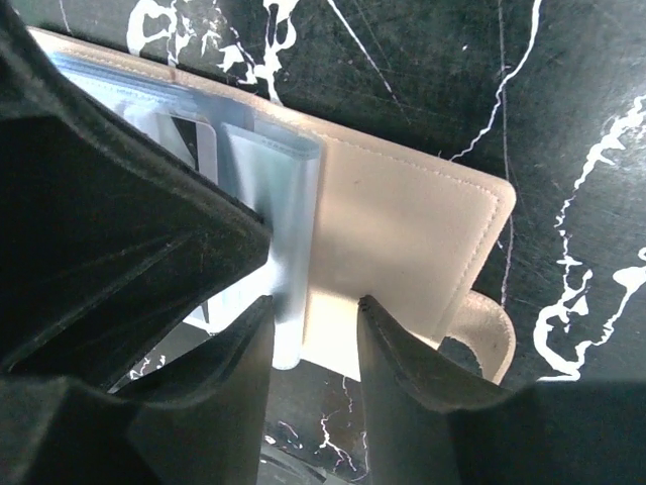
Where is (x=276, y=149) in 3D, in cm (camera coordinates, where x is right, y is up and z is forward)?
(-1.3, 2.5, 11.9)

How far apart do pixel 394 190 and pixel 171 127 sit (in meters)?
0.067

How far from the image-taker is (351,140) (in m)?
0.120

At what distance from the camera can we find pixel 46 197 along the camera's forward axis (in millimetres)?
72

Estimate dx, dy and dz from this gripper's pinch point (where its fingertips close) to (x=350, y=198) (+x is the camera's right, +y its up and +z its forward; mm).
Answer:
(11, 33, -21)

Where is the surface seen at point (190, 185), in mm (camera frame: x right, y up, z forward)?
(-28, 12, 93)

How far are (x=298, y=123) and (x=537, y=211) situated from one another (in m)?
0.068

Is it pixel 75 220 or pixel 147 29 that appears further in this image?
pixel 147 29

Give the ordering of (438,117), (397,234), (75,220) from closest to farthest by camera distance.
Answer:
1. (75,220)
2. (438,117)
3. (397,234)

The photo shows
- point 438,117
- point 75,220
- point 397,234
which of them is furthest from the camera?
point 397,234

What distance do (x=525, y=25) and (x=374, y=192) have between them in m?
0.053

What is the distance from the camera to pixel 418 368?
0.276ft

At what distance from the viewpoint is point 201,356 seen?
0.091 metres

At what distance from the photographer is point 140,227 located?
90 mm

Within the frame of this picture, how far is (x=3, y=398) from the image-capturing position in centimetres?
3.2

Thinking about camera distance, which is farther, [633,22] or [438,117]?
[438,117]

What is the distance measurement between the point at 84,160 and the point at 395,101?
2.88 inches

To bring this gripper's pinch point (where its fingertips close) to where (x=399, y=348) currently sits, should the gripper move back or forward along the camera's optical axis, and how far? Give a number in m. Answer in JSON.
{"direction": "back", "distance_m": 0.054}

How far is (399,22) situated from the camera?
0.331 ft

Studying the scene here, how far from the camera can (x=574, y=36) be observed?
90 millimetres

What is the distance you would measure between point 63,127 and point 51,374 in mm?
53

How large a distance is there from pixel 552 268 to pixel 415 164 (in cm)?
4.8

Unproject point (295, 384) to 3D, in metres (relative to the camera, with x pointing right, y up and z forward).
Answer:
(-0.013, -0.066, 0.202)

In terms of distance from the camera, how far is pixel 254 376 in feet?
0.328

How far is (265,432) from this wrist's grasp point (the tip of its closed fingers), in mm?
128

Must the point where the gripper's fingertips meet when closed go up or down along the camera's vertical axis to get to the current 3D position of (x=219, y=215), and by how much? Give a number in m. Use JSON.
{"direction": "up", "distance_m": 0.027}
